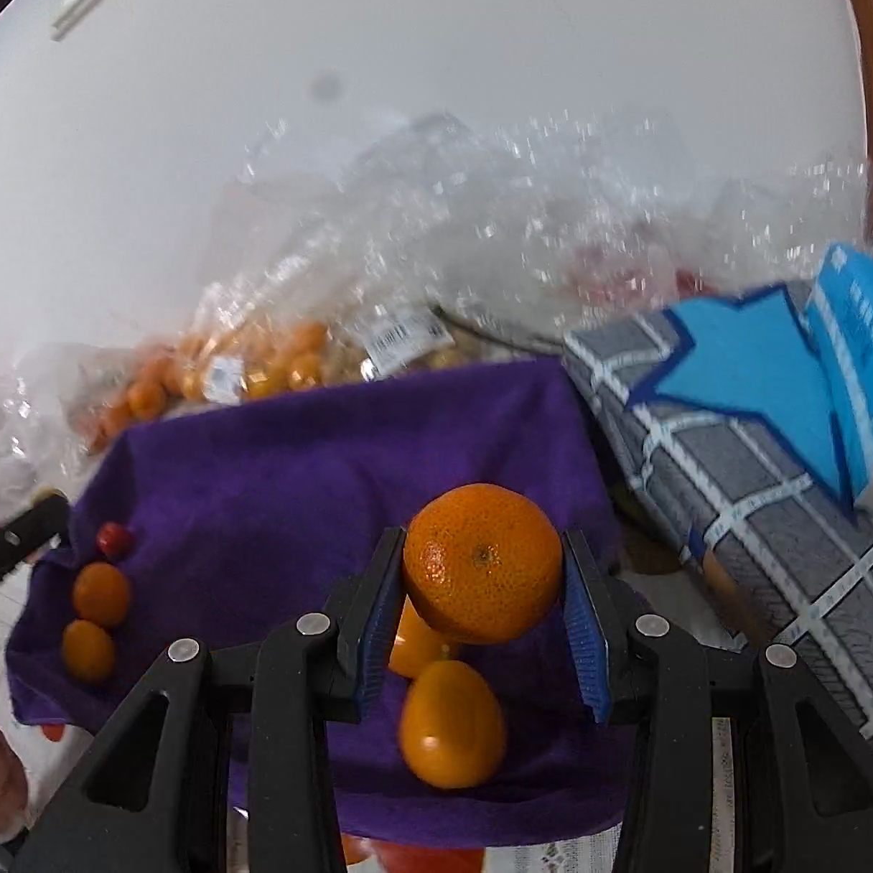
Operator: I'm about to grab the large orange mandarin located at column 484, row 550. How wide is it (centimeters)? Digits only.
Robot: 4
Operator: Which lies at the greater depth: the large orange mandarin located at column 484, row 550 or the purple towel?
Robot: purple towel
